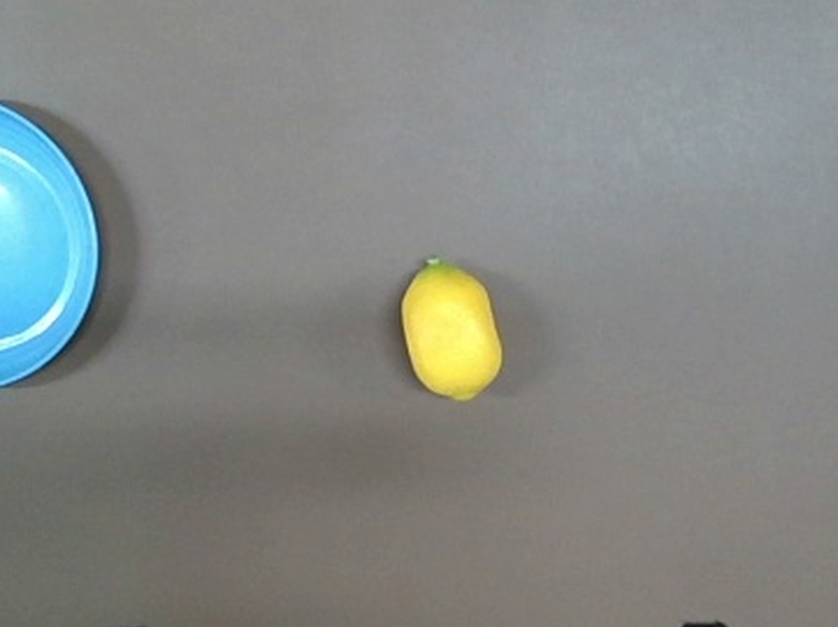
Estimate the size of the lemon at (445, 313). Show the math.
Physical size ≈ 9.2 cm
Endpoints: (432, 258), (467, 398)
Size in the image = √((467 - 432)² + (398 - 258)²) = 144 px
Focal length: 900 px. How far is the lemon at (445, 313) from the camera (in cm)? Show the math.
Depth = focal length × physical size / size in the image = 900 × 9.2 / 144 = 57.5 cm
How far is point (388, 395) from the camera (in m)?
0.618
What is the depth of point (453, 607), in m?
0.636
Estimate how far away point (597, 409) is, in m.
0.614
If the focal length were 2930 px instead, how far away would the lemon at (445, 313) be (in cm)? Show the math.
Depth = focal length × physical size / size in the image = 2930 × 9.2 / 144 = 187.2 cm
